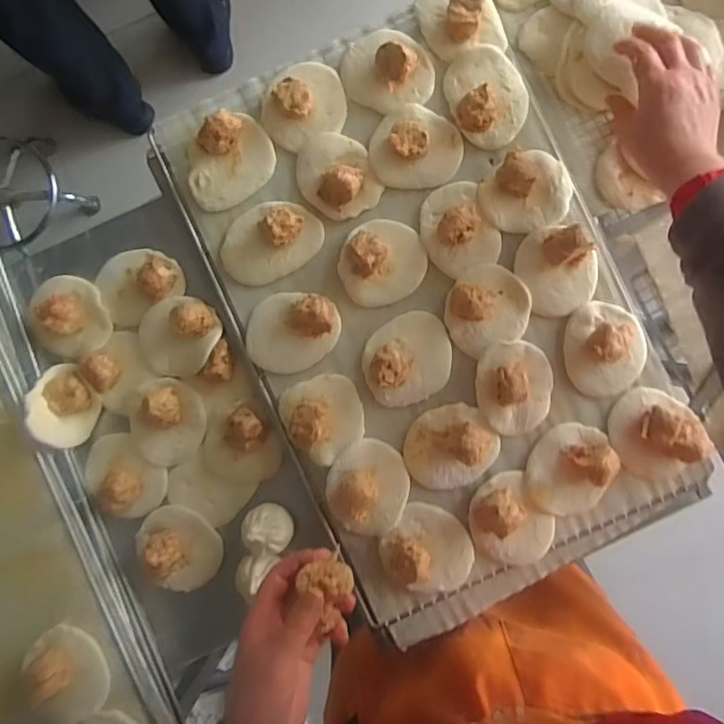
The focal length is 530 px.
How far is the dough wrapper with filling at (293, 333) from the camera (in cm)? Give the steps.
Endpoints: (246, 333), (340, 333)
True size ≈ 9.8 cm
Apparent size = 340 − 246 = 94 px
Depth = focal length × true size ÷ apparent size = 530 × 9.8 ÷ 94 = 55.3 cm
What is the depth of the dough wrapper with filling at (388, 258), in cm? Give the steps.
Endpoints: (337, 263), (428, 263)
True size ≈ 9.5 cm
Apparent size = 428 − 337 = 91 px
Depth = focal length × true size ÷ apparent size = 530 × 9.5 ÷ 91 = 55.3 cm
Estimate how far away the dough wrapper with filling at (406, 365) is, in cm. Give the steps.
Endpoints: (407, 311), (407, 406)
True size ≈ 9.8 cm
Apparent size = 406 − 311 = 95 px
Depth = focal length × true size ÷ apparent size = 530 × 9.8 ÷ 95 = 54.7 cm
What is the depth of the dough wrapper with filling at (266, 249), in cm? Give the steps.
Endpoints: (221, 244), (323, 244)
True size ≈ 10.9 cm
Apparent size = 323 − 221 = 102 px
Depth = focal length × true size ÷ apparent size = 530 × 10.9 ÷ 102 = 56.6 cm
